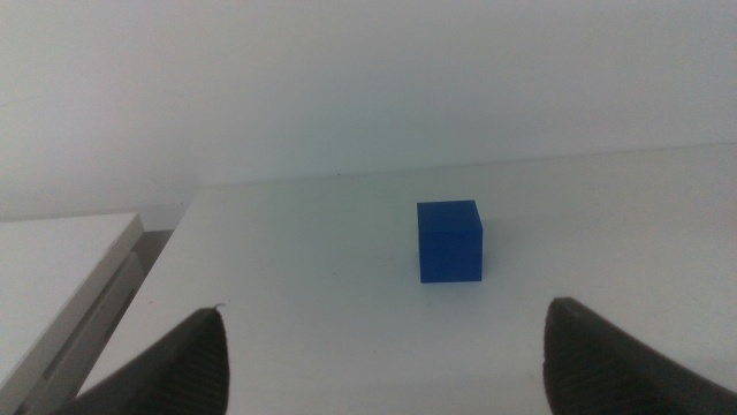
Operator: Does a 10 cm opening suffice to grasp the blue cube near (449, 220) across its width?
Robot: Yes.
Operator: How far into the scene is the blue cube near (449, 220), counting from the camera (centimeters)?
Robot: 41.4
